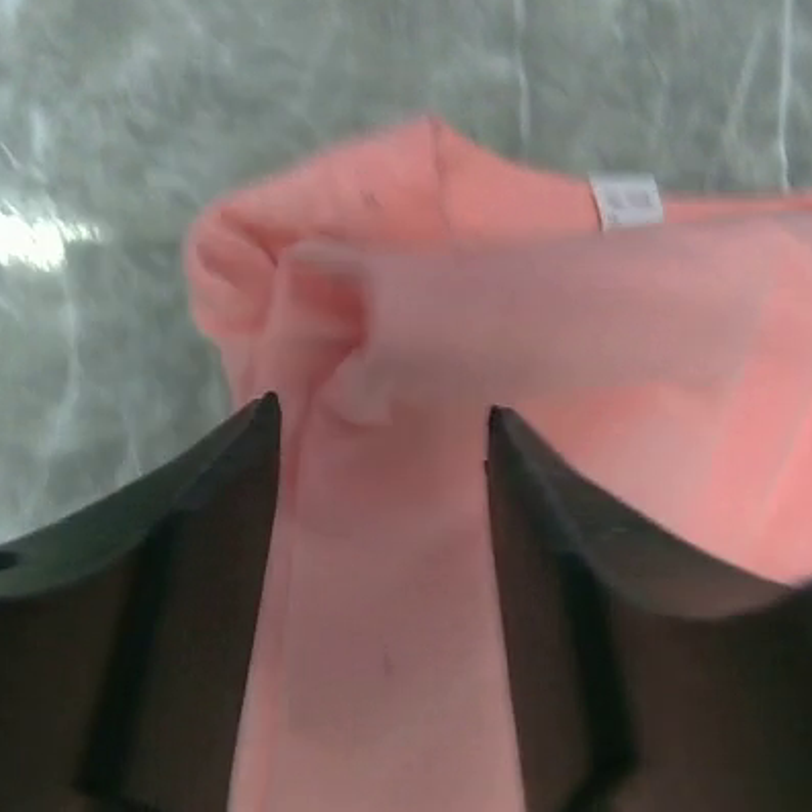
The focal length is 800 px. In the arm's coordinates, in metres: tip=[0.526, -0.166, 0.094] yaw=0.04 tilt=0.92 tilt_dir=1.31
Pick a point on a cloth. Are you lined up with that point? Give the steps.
Cloth: at (792, 377)
Where the gripper would land if lowered vertically: (313, 393)
Error right in the image ≈ 0.140 m
Error up in the image ≈ 0.002 m
Image right, in the arm's axes = (cos(yaw), sin(yaw)) = (cos(0.04), sin(0.04)) = (0.999, 0.040)
Image up, in the arm's axes = (-sin(yaw), cos(yaw)) = (-0.040, 0.999)
Move = error right × image right + error up × image up = 0.140 × (0.999, 0.040) + 0.002 × (-0.040, 0.999) = (0.140, 0.008) m
Target = tip + move = (0.526, -0.166) + (0.140, 0.008) = (0.666, -0.158) m
Length of the move = √(0.140² + 0.008²) = 0.140 m
Lined up (within 0.02 m)? 0.140 ≥ 0.02, so no
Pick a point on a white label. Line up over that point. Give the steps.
White label: at (628, 199)
Where the gripper would land if lowered vertically: (313, 393)
Error right in the image ≈ 0.098 m
Error up in the image ≈ 0.055 m
Image right, in the arm's axes = (cos(yaw), sin(yaw)) = (cos(0.04), sin(0.04)) = (0.999, 0.040)
Image up, in the arm's axes = (-sin(yaw), cos(yaw)) = (-0.040, 0.999)
Move = error right × image right + error up × image up = 0.098 × (0.999, 0.040) + 0.055 × (-0.040, 0.999) = (0.096, 0.059) m
Target = tip + move = (0.526, -0.166) + (0.096, 0.059) = (0.622, -0.107) m
Length of the move = √(0.096² + 0.059²) = 0.113 m
Lined up already (within 0.02 m)? 0.113 ≥ 0.02, so no
